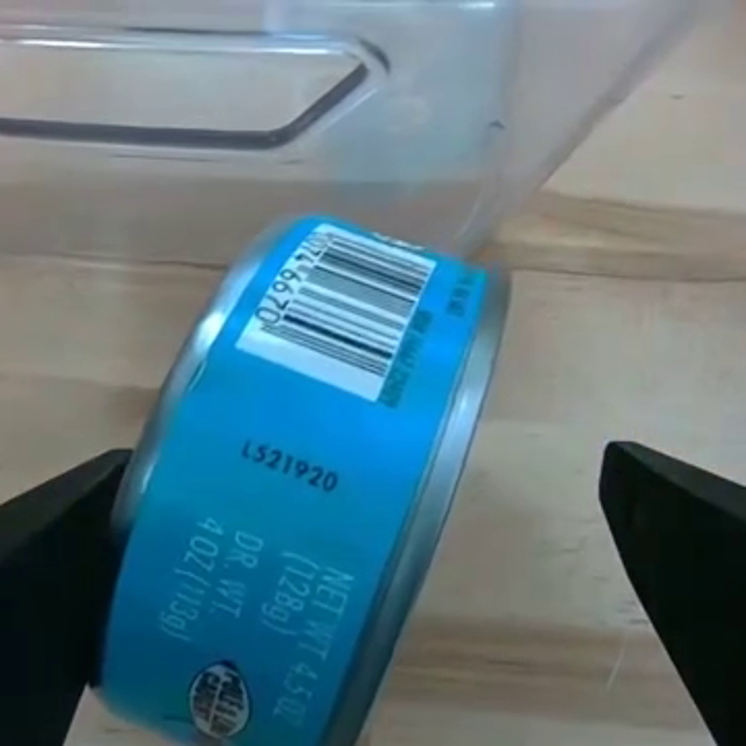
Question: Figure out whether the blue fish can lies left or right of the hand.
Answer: Left.

